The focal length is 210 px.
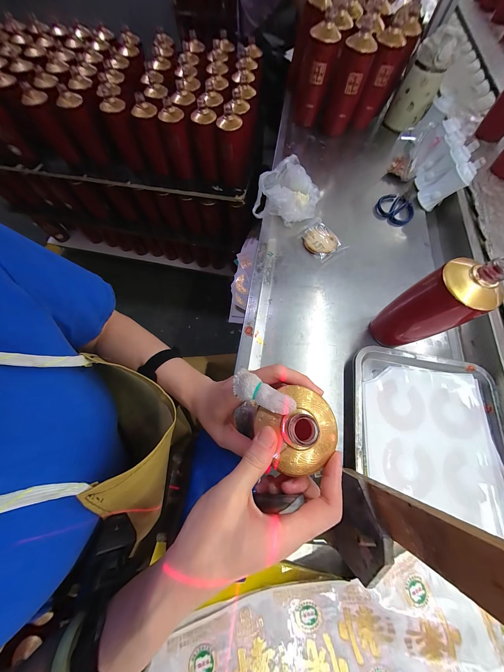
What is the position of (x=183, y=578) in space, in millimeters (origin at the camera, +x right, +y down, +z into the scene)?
(-46, 162, 143)

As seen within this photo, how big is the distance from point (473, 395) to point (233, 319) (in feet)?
2.05

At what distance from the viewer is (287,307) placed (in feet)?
1.44

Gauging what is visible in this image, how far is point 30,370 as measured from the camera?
0.17 meters

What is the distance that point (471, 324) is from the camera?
0.44m

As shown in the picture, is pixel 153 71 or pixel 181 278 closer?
pixel 153 71

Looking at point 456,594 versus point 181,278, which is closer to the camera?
point 456,594

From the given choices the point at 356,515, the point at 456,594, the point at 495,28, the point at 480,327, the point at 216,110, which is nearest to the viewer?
the point at 356,515

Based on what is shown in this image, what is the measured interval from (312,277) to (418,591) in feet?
1.64

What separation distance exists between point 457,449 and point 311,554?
289 millimetres

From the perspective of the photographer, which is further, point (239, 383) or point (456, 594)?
point (456, 594)

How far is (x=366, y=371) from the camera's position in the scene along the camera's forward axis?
38.8 cm

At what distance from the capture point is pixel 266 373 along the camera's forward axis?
0.23 m

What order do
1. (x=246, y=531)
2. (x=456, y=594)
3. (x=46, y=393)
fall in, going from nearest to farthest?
(x=246, y=531)
(x=46, y=393)
(x=456, y=594)

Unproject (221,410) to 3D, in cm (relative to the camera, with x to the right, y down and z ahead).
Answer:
(-3.4, 8.4, 24.0)

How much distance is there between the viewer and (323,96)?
0.60m

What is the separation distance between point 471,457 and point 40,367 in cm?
58.7

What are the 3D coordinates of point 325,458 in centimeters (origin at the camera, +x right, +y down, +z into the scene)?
(6.5, 10.9, 19.1)

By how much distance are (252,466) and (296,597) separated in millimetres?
256

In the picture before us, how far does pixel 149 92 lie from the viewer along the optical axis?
0.66 m

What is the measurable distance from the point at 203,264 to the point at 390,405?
1086 millimetres

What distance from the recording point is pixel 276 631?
10.63 inches

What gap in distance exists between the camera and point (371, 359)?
39.3cm
